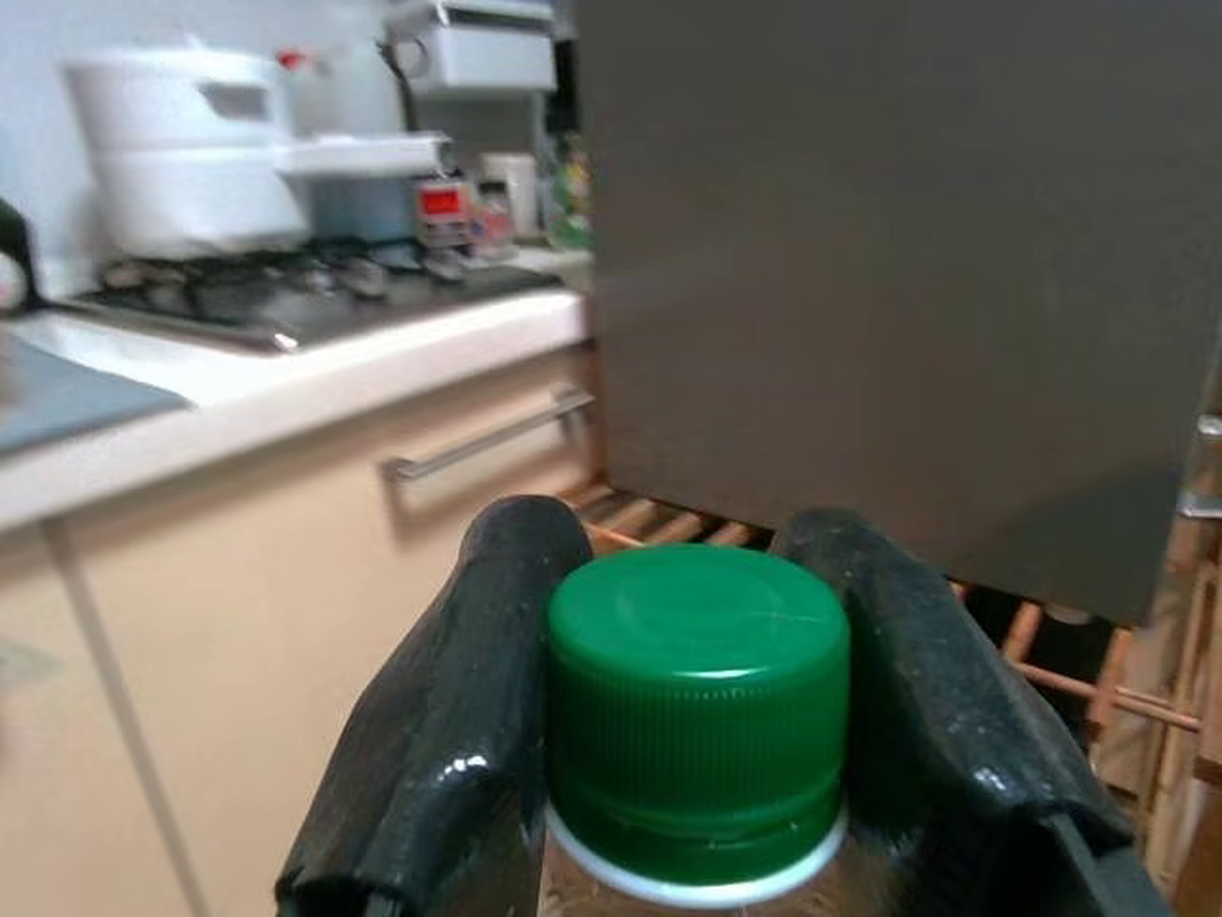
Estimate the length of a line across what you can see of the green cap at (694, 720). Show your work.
True size ≈ 2.5 cm
Opposite edges: (547, 717), (847, 725)
Size in the image = √((847 - 547)² + (725 - 717)²) = 300 px
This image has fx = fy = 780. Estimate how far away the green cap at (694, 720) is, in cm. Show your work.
Distance = focal length × true size / size in the image = 780 × 2.5 / 300 = 6.5 cm
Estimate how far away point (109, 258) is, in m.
0.863
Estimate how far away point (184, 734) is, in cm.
48.4
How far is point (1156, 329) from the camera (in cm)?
40.7
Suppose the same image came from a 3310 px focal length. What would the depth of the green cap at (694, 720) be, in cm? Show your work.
Distance = focal length × true size / size in the image = 3310 × 2.5 / 300 = 27.6 cm
